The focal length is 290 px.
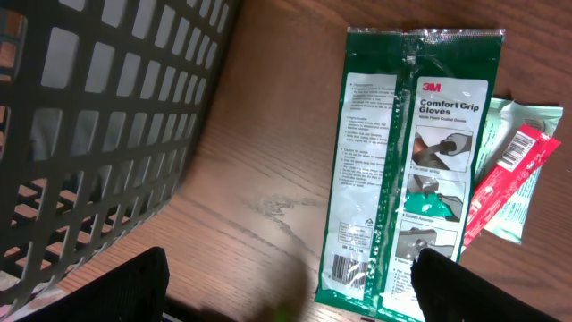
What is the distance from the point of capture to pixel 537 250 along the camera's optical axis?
28.8 centimetres

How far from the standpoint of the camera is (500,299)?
6.2cm

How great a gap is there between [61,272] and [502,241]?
0.38 meters

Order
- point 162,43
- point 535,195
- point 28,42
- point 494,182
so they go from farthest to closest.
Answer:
point 535,195
point 494,182
point 162,43
point 28,42

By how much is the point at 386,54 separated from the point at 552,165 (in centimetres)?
19.4

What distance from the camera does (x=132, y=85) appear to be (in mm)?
179

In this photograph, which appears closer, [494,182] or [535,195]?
[494,182]

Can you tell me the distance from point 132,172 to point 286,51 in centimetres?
19.4

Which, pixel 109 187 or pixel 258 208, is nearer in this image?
pixel 109 187

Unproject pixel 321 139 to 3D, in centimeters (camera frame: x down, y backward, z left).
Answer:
(-2.4, -31.2, -3.6)

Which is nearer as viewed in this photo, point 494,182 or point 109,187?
point 109,187

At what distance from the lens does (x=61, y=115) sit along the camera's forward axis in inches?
5.32

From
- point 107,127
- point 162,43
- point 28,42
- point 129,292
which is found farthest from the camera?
point 162,43

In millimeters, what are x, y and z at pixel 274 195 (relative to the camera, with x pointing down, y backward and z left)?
(38, -327, 14)

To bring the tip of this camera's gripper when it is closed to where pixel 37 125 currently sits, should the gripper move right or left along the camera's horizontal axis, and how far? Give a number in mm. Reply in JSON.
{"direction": "left", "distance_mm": 108}

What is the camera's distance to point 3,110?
11.6 centimetres

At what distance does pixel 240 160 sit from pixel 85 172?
176 mm

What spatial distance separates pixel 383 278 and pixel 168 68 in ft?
0.91

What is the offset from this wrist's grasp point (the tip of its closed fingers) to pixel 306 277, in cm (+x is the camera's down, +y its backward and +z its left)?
(9.9, -23.6, -2.2)

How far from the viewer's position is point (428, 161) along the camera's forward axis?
271mm

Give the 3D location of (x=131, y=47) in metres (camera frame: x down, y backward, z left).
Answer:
(-0.066, -0.166, 0.090)

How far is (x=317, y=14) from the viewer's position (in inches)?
11.83

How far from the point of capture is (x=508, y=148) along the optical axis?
250 millimetres

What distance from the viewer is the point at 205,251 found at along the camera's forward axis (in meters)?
0.35

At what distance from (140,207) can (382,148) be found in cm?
23.1

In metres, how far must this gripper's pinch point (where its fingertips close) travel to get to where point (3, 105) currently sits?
0.12

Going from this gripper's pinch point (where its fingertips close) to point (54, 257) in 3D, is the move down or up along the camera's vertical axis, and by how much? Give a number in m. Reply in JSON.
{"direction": "down", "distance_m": 0.022}
